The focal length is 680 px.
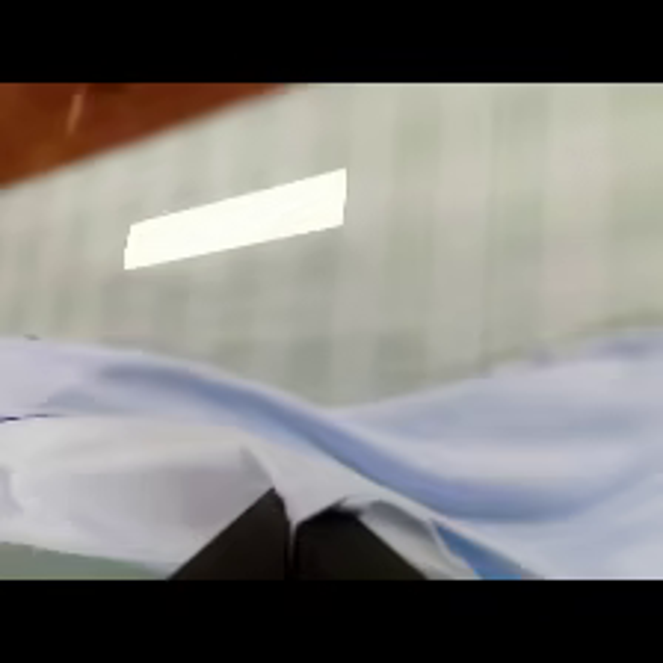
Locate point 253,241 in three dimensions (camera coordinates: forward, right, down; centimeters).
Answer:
(58.8, -3.0, -11.1)

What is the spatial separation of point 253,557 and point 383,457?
1.088 feet

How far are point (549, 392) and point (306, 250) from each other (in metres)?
0.227

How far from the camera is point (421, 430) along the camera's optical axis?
45.9 cm

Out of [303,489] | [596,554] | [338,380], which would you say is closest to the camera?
[303,489]

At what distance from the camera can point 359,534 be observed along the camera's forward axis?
154 millimetres

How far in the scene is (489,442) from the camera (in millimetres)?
434

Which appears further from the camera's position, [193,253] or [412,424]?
[193,253]

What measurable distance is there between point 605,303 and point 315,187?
25.5 centimetres

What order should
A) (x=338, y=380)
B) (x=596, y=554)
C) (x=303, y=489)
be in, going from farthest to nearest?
(x=338, y=380), (x=596, y=554), (x=303, y=489)

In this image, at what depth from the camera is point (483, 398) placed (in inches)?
17.37

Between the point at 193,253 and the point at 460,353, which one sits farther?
the point at 193,253

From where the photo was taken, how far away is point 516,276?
447 millimetres

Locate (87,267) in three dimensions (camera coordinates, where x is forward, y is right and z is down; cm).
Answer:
(70.6, -20.9, -10.5)

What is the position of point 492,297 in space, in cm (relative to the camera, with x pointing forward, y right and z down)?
(45.3, 13.7, -4.8)

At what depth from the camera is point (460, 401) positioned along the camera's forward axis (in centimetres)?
44.9

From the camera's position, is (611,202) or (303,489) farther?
(611,202)

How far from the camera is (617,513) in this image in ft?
1.278

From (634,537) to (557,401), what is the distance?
0.087m

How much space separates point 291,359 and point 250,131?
9.36 inches

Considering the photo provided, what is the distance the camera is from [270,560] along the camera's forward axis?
141mm

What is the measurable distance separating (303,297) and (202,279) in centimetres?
11.4

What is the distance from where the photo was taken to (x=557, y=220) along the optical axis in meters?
0.437
